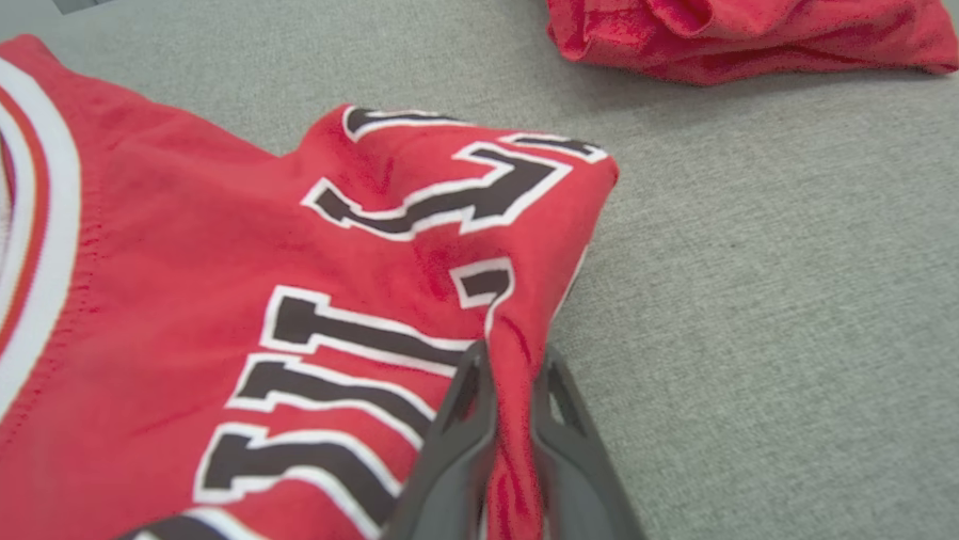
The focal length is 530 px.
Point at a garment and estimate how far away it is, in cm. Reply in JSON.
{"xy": [700, 8], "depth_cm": 15.1}
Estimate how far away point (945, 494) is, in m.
0.10
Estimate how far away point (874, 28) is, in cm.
17.0
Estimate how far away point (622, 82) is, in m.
0.19
